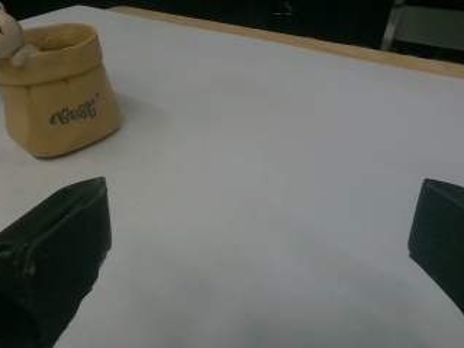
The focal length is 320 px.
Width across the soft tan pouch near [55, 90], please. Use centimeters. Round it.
7 centimeters wide.
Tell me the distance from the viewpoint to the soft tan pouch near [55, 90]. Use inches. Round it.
Its depth is about 8 inches.
